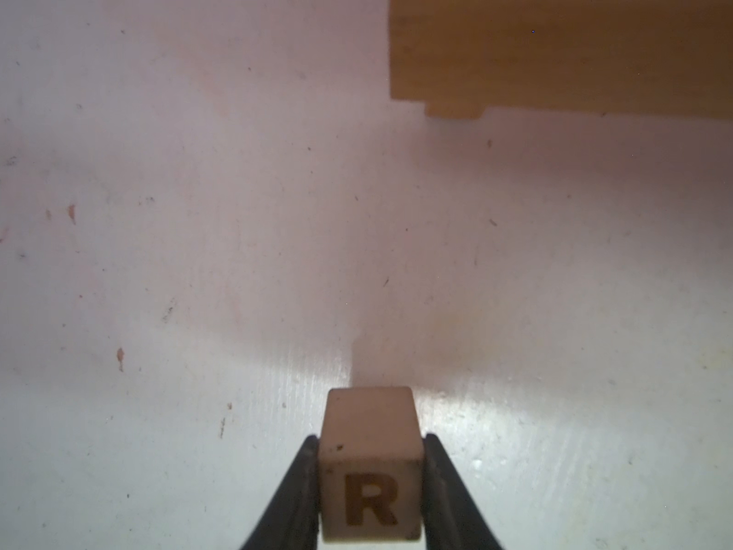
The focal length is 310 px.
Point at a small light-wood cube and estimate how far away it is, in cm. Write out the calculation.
Position in the image: (369, 457)
Edges: (318, 464), (422, 463)
Apparent size = sqrt((422 - 318)^2 + (464 - 463)^2) = 104 px
Actual size ≈ 2.7 cm
Distance = focal length * actual size / apparent size = 310 * 2.7 / 104 = 8.0 cm
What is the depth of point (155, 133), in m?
0.122
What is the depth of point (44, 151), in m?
0.130
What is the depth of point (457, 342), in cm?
11.9
